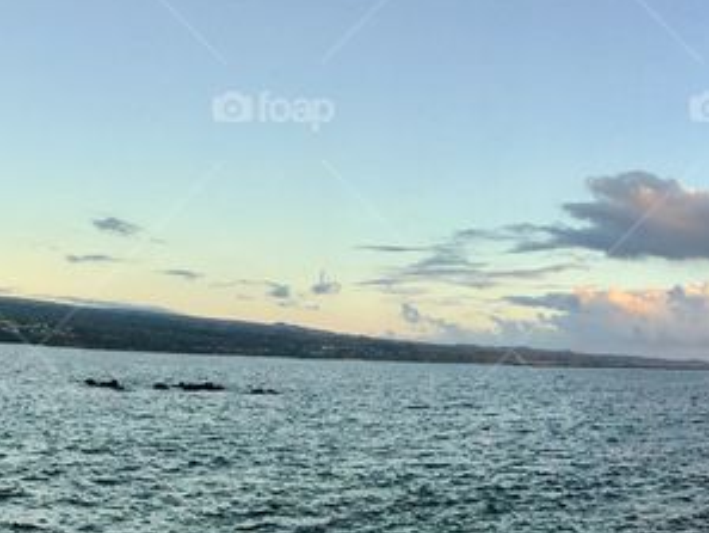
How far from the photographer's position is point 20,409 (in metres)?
72.1

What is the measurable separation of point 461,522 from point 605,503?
21.6 feet

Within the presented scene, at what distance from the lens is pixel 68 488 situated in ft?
110

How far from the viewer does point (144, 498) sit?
1274 inches

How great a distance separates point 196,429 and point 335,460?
57.8ft

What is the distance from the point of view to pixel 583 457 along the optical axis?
172ft

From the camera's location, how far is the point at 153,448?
49662mm

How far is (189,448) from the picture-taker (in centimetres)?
5036

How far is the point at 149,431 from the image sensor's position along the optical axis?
197ft

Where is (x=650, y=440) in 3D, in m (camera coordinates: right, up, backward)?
(15.90, -9.52, -65.85)

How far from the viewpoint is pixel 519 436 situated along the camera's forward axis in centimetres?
6624

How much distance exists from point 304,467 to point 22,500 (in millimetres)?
15135

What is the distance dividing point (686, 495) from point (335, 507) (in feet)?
38.9

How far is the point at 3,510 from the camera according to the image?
28.5 meters

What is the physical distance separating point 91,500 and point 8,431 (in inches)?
980

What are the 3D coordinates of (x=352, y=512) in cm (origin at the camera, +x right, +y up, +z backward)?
(-13, -652, -3110)

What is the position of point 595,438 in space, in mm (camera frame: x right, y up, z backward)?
(13129, -9537, -66578)

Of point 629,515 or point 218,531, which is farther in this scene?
point 629,515

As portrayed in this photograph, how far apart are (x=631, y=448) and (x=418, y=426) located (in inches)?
652
